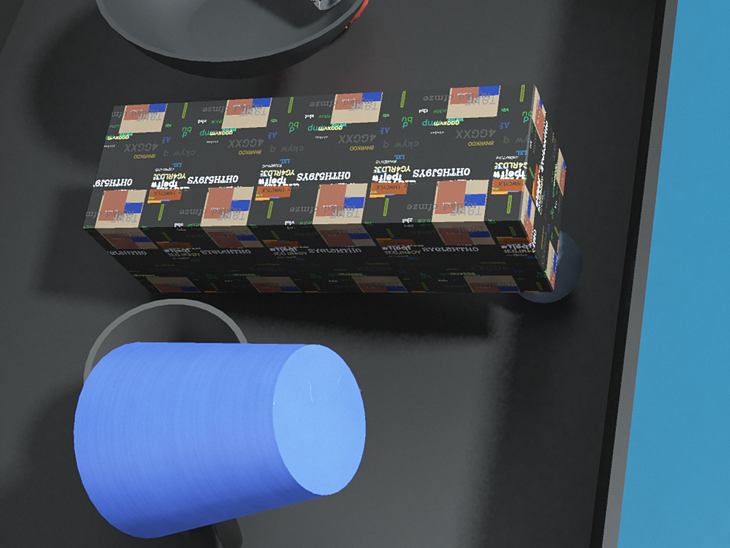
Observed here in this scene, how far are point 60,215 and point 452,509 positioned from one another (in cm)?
28.1

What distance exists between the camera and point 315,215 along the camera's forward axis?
0.64m

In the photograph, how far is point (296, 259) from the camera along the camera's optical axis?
0.68 m

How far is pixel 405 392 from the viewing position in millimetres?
708

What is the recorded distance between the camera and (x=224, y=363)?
524mm

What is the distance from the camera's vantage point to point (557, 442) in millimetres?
689

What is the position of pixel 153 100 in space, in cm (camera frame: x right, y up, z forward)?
(-12.5, 10.3, 82.3)

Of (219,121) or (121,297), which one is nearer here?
(219,121)

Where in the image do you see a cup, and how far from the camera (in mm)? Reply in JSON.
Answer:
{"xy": [214, 432], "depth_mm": 511}

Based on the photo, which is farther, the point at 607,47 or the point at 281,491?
the point at 607,47

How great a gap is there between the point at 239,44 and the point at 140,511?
1.001 feet

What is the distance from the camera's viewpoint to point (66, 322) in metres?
0.74

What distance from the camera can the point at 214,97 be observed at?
0.82 meters

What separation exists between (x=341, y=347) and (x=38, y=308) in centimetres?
16.6

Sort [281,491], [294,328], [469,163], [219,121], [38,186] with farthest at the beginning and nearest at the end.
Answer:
[38,186]
[294,328]
[219,121]
[469,163]
[281,491]

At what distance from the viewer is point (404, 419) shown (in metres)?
0.70

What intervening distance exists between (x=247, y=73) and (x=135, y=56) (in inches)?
6.48

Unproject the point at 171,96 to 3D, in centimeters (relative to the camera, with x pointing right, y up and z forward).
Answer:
(-11.5, 10.5, 82.4)
